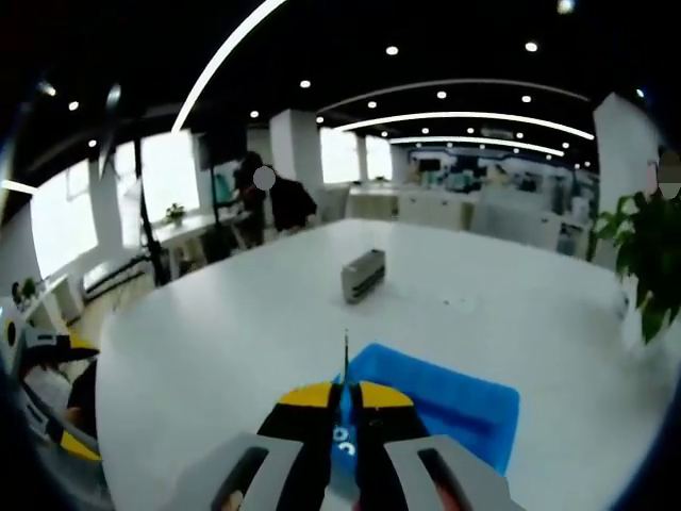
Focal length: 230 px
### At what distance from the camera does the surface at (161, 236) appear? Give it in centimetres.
172.1 centimetres, roughly.

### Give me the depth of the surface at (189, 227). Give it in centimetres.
I'd say 188.8 centimetres.

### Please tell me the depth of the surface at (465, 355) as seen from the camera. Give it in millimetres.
That's 260 millimetres.

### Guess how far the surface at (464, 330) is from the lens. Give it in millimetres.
305 millimetres or so.

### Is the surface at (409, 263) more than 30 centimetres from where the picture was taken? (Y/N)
Y

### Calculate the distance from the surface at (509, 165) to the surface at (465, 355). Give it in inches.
I get 233.3 inches.

